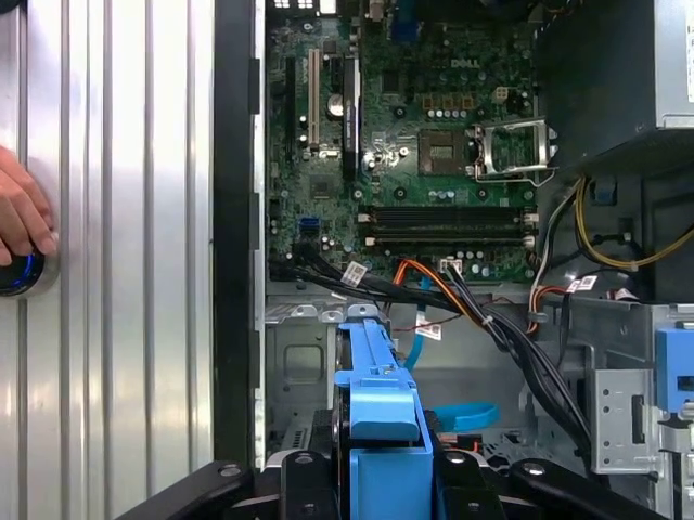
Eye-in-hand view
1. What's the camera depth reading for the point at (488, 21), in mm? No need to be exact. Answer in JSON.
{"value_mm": 385}
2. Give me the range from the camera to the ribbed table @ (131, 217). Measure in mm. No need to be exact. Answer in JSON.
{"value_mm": 407}
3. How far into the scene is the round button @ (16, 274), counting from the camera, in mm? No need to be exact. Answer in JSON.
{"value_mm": 370}
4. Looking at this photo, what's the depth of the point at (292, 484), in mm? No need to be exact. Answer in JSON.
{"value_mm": 96}
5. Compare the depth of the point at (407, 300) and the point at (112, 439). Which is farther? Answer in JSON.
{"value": "point at (112, 439)"}
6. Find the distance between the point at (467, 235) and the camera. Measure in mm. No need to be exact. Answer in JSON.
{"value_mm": 379}
